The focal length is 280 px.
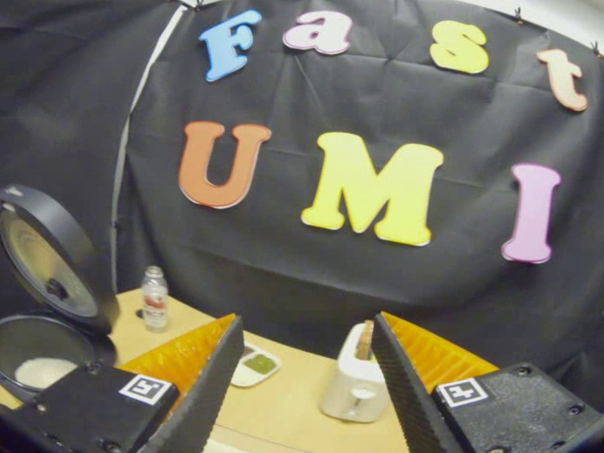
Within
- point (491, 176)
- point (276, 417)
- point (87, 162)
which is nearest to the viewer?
point (276, 417)

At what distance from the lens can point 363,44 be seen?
0.690m

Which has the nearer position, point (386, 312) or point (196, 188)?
point (386, 312)

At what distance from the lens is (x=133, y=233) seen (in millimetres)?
882

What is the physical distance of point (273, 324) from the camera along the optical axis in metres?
0.768

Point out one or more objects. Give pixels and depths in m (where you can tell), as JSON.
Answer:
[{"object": "white toaster", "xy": [355, 390], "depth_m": 0.367}, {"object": "divided dish", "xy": [257, 363], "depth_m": 0.550}, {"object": "small bottle", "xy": [154, 298], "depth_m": 0.548}, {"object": "cooker", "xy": [42, 349]}, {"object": "wooden table", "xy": [296, 410], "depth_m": 0.421}]

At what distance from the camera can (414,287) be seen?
66.1 cm

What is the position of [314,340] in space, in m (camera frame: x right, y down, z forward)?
(0.036, 0.371, 0.735)

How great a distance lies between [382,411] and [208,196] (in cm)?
76.9

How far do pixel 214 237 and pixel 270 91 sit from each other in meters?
0.542

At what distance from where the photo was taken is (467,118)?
0.621 metres

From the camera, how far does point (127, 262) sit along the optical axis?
2.958 feet

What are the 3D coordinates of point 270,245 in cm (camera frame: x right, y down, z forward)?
(-8.7, 6.2, 77.4)

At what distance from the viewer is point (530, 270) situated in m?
0.553

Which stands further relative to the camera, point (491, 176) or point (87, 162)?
point (87, 162)

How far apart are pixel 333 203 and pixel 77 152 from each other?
0.879 meters

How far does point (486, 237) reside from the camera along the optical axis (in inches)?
23.78

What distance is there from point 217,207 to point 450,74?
85.2 centimetres
